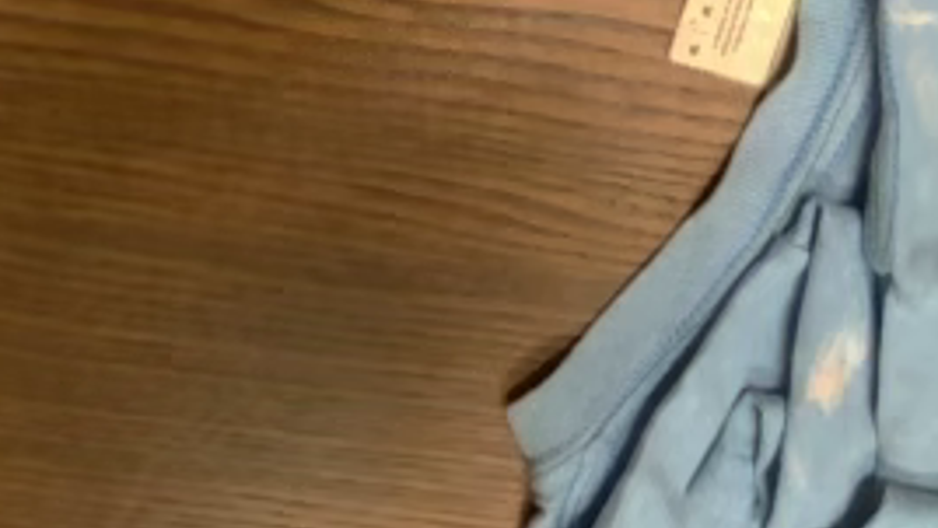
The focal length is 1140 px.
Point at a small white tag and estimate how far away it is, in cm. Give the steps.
Location: (736, 19)
Edges: (688, 3), (785, 32)
Span in pixels = sqrt((785 - 688)^2 + (32 - 3)^2) = 101 px
Actual span: about 2.3 cm
Depth = focal length * actual span / span in pixels = 1140 * 2.3 / 101 = 26.0 cm
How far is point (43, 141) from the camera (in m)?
0.26
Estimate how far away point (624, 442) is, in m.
0.28
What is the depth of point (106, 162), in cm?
25.8
